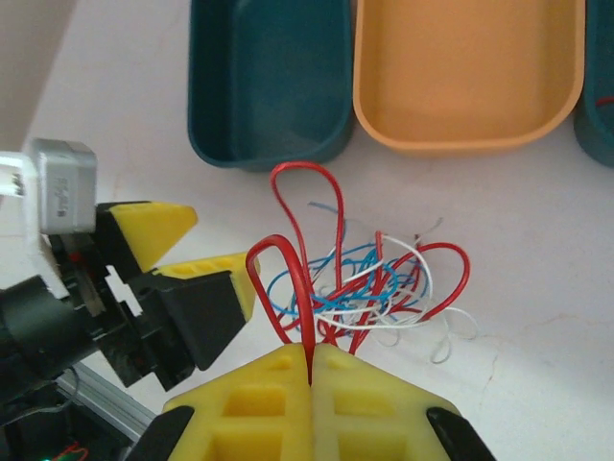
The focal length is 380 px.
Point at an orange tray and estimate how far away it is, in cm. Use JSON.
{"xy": [460, 146], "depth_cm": 28.3}
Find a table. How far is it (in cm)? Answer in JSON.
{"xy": [537, 241], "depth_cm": 31.4}
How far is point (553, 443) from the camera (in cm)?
29.5
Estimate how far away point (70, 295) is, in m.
0.194
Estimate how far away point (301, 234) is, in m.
0.384
